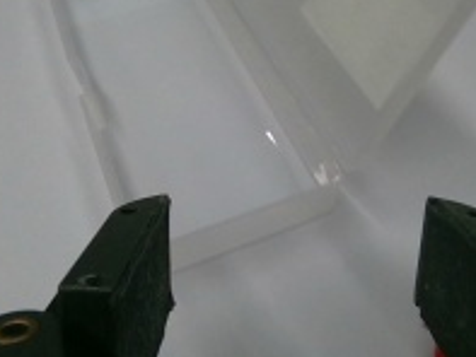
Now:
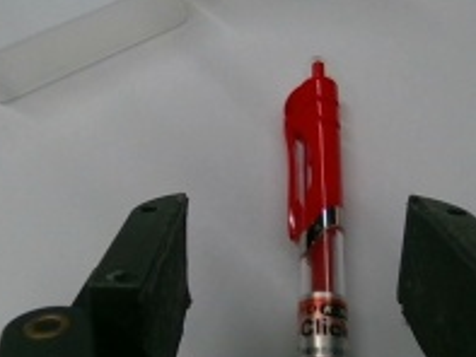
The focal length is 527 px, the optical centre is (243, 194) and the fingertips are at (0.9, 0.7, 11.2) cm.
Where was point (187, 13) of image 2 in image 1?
[337, 202]
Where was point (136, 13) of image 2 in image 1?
[291, 207]
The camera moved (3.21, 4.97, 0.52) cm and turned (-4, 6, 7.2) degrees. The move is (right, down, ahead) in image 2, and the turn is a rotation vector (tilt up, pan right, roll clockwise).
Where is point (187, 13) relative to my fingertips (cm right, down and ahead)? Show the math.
Match in image 1: (337, 202)
Lens distortion: small
Without the rotation = (337, 202) rotated by (4, -6, -7.2) degrees = (279, 157)
Shift in y = 157 − 13 = 144 px
Pixels from centre = 157 − 194 = -37 px
Depth = (focal length × move down − pixels from centre × move ahead) / shift = (527 × 4.97 − (-37) × 0.52) / 144 = (2619.19 − (-19.24)) / 144 = 2638.43 / 144 = 18.3 cm
Right of the camera = (x − centre x) × depth / focal length = (187 − 243) × 18.3 / 527 = -1.9 cm
Down from the camera = (y − centre y) × depth / focal length = (13 − 194) × 18.3 / 527 = -6.3 cm
From the fingertips = (right, down, depth) − fingertips = (-1.9, -6.3, 18.3) − (0.9, 0.7, 11.2) = (-2.8, -7.0, 7.1) cm
Between the fingers? no
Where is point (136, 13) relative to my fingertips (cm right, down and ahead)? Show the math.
Match in image 1: (291, 207)
Lens distortion: small
Without the rotation = (291, 207) rotated by (4, -6, -7.2) degrees = (235, 168)
Shift in y = 168 − 13 = 155 px
Pixels from centre = 168 − 194 = -26 px
Depth = (focal length × move down − pixels from centre × move ahead) / shift = (527 × 4.97 − (-26) × 0.52) / 155 = (2619.19 − (-13.52)) / 155 = 2632.71 / 155 = 17.0 cm
Right of the camera = (x − centre x) × depth / focal length = (136 − 243) × 17.0 / 527 = -3.5 cm
Down from the camera = (y − centre y) × depth / focal length = (13 − 194) × 17.0 / 527 = -5.8 cm
From the fingertips = (right, down, depth) − fingertips = (-3.5, -5.8, 17.0) − (0.9, 0.7, 11.2) = (-4.4, -6.5, 5.8) cm
Between the fingers? no
